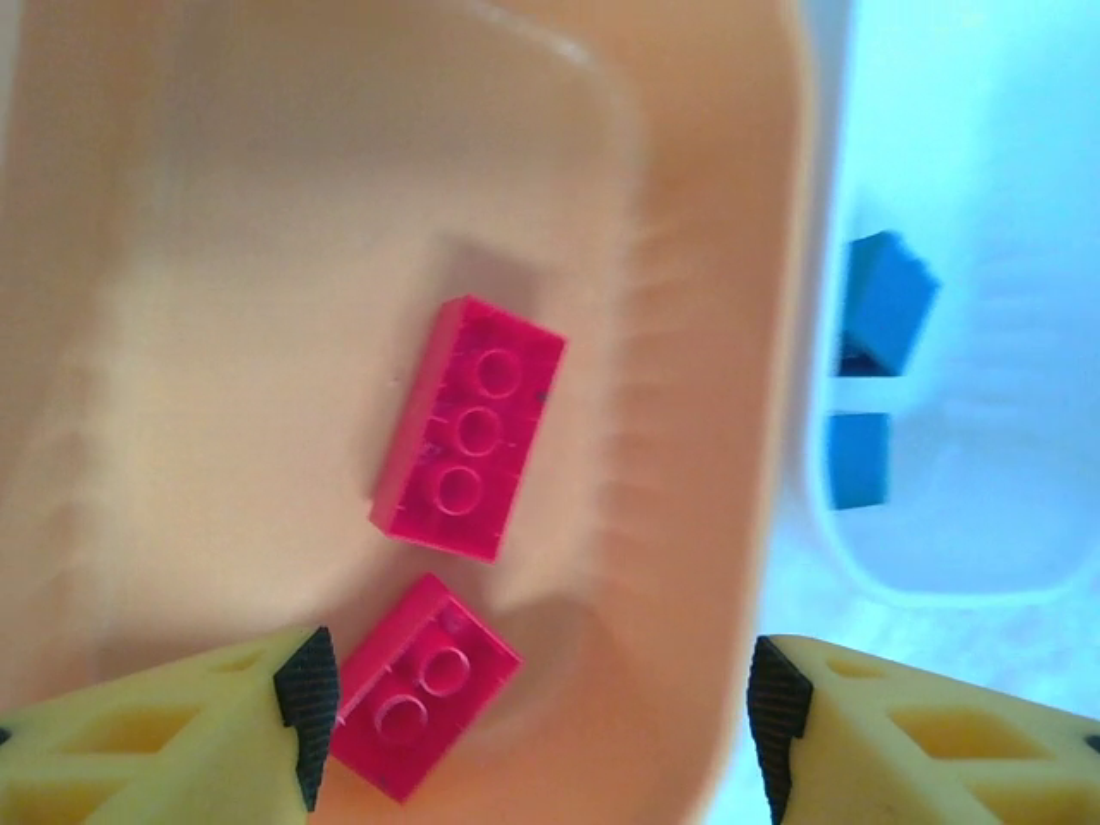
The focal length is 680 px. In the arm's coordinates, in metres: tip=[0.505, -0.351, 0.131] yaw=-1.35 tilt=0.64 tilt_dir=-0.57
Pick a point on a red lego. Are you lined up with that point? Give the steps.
Red lego: at (449, 482)
Where the gripper would land if lowered vertically: (368, 535)
Offset right in the picture ~ 0.016 m
Offset up in the picture ~ 0.016 m
Picture right, in the arm's axes = (cos(yaw), sin(yaw)) = (cos(-1.35), sin(-1.35)) = (0.219, -0.976)
Picture up, in the arm's axes = (-sin(yaw), cos(yaw)) = (0.976, 0.219)
Move = offset right * picture right + offset up * picture up = 0.016 * (0.219, -0.976) + 0.016 * (0.976, 0.219) = (0.019, -0.012) m
Goal = tip + move = (0.505, -0.351) + (0.019, -0.012) = (0.524, -0.363) m
Length of the move = sqrt(0.019**2 + (-0.012)**2) = 0.022 m
Lined up (within 0.02 m)? 0.022 >= 0.02, so no
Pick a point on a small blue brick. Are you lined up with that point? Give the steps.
Small blue brick: at (856, 437)
Where the gripper would land if lowered vertically: (368, 535)
Offset right in the picture ~ 0.153 m
Offset up in the picture ~ 0.025 m
Picture right, in the arm's axes = (cos(yaw), sin(yaw)) = (cos(-1.35), sin(-1.35)) = (0.219, -0.976)
Picture up, in the arm's axes = (-sin(yaw), cos(yaw)) = (0.976, 0.219)
Move = offset right * picture right + offset up * picture up = 0.153 * (0.219, -0.976) + 0.025 * (0.976, 0.219) = (0.058, -0.144) m
Goal = tip + move = (0.505, -0.351) + (0.058, -0.144) = (0.563, -0.495) m
Length of the move = sqrt(0.058**2 + (-0.144)**2) = 0.155 m
Lined up (within 0.02 m)? 0.155 >= 0.02, so no
